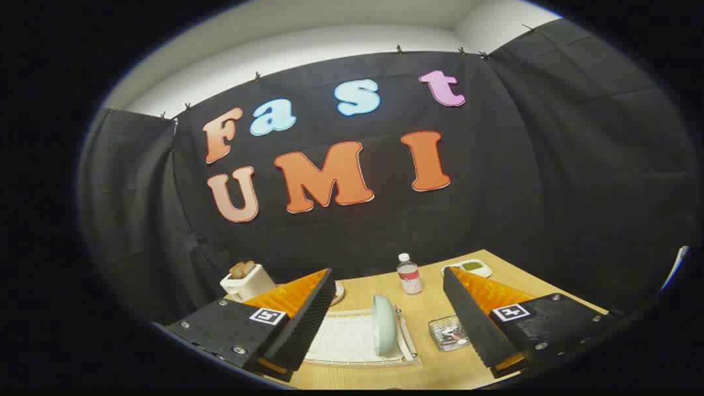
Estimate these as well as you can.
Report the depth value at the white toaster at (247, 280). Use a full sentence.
The white toaster at (247, 280) is at a depth of 0.645 meters.
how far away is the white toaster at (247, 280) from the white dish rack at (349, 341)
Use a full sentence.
From the white dish rack at (349, 341) to the white toaster at (247, 280) it is 0.428 meters.
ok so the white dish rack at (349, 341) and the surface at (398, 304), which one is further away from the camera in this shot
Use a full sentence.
Checking the white dish rack at (349, 341) against the surface at (398, 304), the farther from the camera turns out to be the surface at (398, 304).
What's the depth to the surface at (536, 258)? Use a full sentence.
From the viewpoint of this photo, the surface at (536, 258) is 0.727 meters away.
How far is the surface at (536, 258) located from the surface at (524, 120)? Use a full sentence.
A straight line from the surface at (536, 258) to the surface at (524, 120) would be 0.778 meters long.
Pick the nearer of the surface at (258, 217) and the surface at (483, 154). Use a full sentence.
Of the surface at (483, 154) and the surface at (258, 217), the one nearer the lens is the surface at (483, 154).
